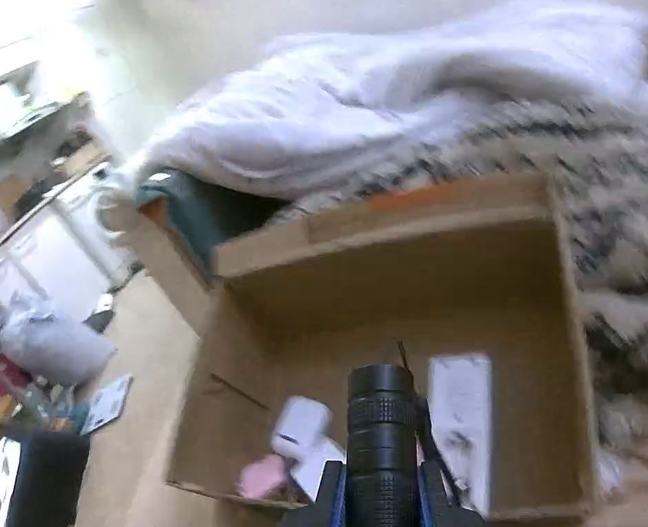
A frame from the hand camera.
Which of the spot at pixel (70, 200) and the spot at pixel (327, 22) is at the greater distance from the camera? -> The spot at pixel (70, 200)
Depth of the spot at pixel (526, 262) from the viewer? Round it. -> 0.3 metres
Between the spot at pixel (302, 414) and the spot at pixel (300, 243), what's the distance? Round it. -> 0.2 metres
